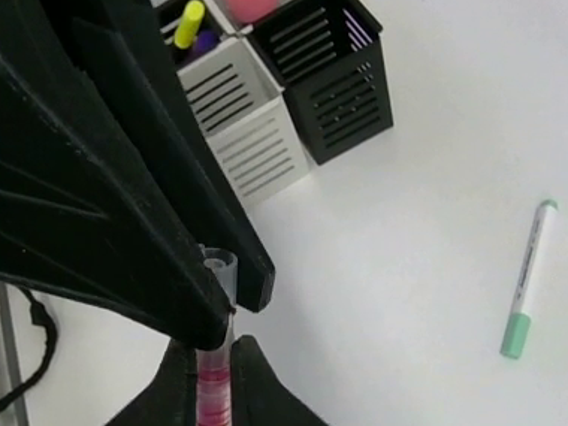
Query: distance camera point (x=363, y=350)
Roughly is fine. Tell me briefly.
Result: 0.44 meters.
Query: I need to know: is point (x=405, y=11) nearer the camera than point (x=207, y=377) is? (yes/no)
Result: no
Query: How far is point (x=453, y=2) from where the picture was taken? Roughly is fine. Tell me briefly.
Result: Point (x=453, y=2) sits about 0.58 meters away.
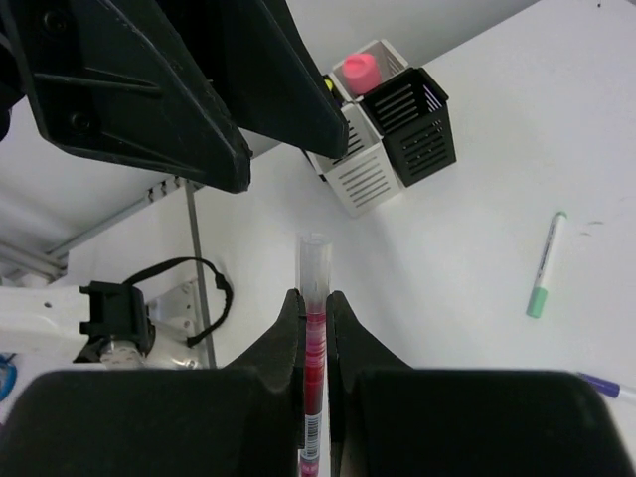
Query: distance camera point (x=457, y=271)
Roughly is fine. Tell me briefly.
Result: 0.45 meters.
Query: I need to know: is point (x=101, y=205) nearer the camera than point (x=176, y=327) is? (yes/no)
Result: no
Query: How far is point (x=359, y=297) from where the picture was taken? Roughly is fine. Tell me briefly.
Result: Point (x=359, y=297) sits about 0.48 meters away.
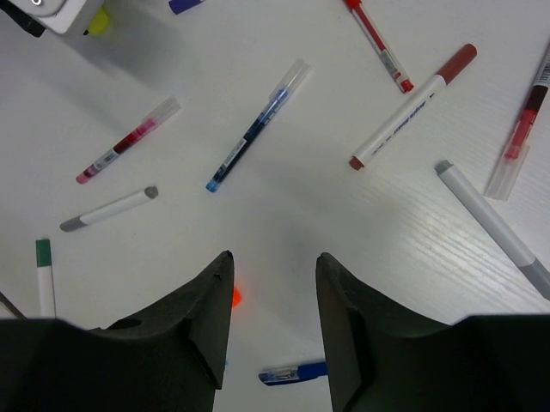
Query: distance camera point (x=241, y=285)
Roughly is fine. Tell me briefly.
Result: 0.30 meters.
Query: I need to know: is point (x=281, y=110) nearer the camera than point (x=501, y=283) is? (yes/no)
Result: no
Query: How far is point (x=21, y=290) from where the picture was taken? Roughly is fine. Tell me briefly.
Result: Point (x=21, y=290) sits about 0.39 meters away.
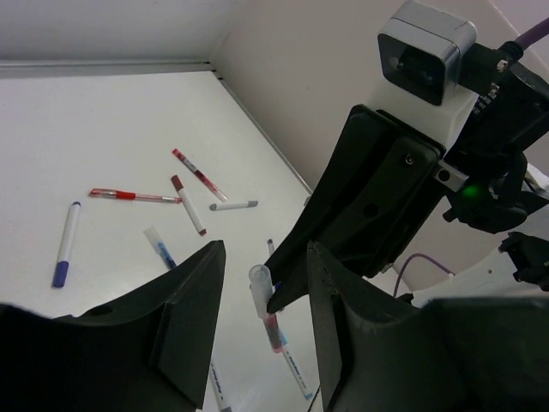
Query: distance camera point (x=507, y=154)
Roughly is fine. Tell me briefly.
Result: 0.24 meters.
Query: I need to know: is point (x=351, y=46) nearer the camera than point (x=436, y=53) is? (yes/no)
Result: no
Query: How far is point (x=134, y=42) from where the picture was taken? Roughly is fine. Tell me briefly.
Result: Point (x=134, y=42) sits about 0.72 meters away.
